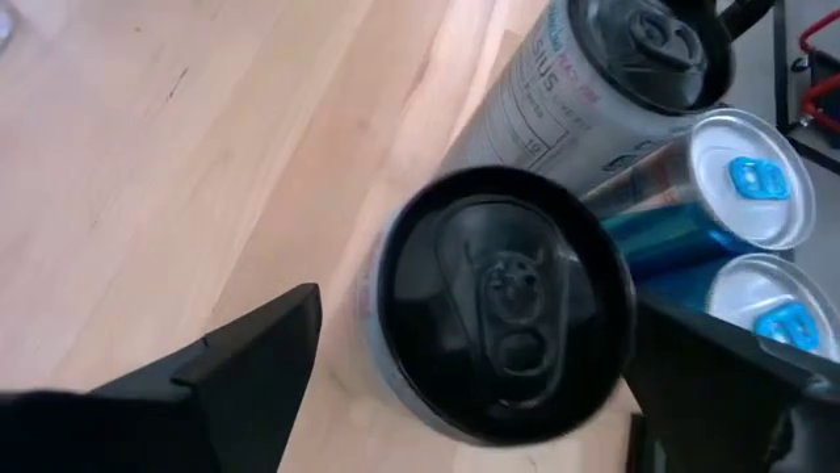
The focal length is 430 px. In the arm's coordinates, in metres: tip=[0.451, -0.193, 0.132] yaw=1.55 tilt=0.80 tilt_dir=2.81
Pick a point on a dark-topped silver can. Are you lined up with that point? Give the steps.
Dark-topped silver can: pixel (500, 315)
Going straight down, the gripper lands at: (454, 310)
Error right in the image ≈ 0.000 m
Error up in the image ≈ -0.006 m
Image right, in the arm's axes = (cos(yaw), sin(yaw)) = (cos(1.55), sin(1.55)) = (0.021, 1.000)
Image up, in the arm's axes = (-sin(yaw), cos(yaw)) = (-1.000, 0.021)
Move = error right · image right + error up · image up = 0.000 · (0.021, 1.000) + (-0.006) · (-1.000, 0.021) = (0.006, 0.000) m
New position = tip + move = (0.451, -0.193) + (0.006, 0.000) = (0.457, -0.193) m
Length of the move = √(0.006² + 0.000²) = 0.006 m
Lined up (within 0.02 m)? 0.006 < 0.02, so yes
